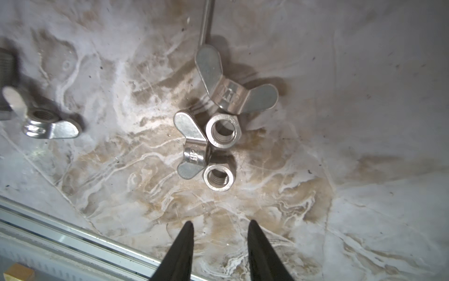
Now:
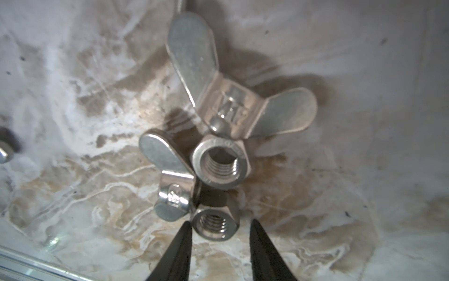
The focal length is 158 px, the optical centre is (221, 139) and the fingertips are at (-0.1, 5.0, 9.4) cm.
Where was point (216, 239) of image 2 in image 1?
[220, 192]
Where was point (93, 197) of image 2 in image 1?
[131, 166]
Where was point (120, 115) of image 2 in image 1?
[159, 103]
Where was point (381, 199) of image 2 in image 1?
[329, 159]
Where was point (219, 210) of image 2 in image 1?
[222, 165]
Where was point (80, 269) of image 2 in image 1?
[109, 234]
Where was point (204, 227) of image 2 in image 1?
[211, 182]
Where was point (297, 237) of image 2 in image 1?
[277, 192]
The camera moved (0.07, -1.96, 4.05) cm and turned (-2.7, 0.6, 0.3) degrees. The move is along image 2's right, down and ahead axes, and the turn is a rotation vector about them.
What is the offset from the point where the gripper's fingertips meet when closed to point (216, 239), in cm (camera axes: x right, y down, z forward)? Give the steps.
In image 1: (220, 192)
Lens distortion: small
Corrected for the turn = (220, 192) rotated by (2.7, -0.6, -0.3) degrees = (219, 184)
Disparity in y = 184 - 239 = -55 px
Pixels from centre = 184 - 139 = 45 px
Depth = (focal length * move down - pixels from centre * move ahead) / disparity = (158 * (-1.96) - 45 * 4.05) / (-55) = (-309.68 - 182.25) / (-55) = -491.93 / (-55) = 8.9 cm
Right of the camera ≈ -0.3 cm
Down from the camera ≈ 5.3 cm
Offset = (right, down, depth) - fingertips = (-0.3, 5.3, 8.9) - (-0.1, 5.0, 9.4) = (-0.2, 0.3, -0.5) cm
Would the fingertips close on that exact spot? yes
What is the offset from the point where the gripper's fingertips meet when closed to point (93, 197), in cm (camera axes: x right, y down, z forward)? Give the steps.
In image 1: (131, 166)
Lens distortion: small
Corrected for the turn = (131, 166) rotated by (2.7, -0.6, -0.3) degrees = (130, 159)
Disparity in y = 159 - 197 = -38 px
Pixels from centre = 159 - 139 = 20 px
Depth = (focal length * move down - pixels from centre * move ahead) / disparity = (158 * (-1.96) - 20 * 4.05) / (-38) = (-309.68 - 81) / (-38) = -390.68 / (-38) = 10.3 cm
Right of the camera ≈ -8.3 cm
Down from the camera ≈ 3.6 cm
Offset = (right, down, depth) - fingertips = (-8.3, 3.6, 10.3) - (-0.1, 5.0, 9.4) = (-8.2, -1.4, 0.9) cm
Would the fingertips close on that exact spot? no
